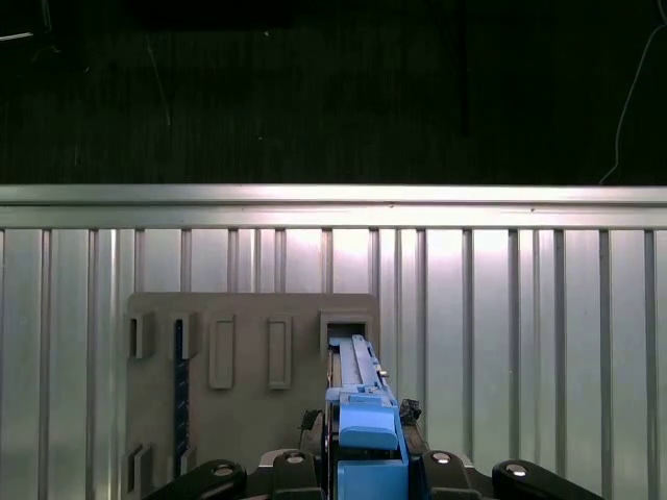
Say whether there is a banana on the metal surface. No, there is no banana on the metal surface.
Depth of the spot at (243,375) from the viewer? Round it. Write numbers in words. thirteen inches
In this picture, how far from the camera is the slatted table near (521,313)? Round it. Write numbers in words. fourteen inches
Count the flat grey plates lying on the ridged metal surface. One plate
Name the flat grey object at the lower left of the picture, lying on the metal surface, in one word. Plate
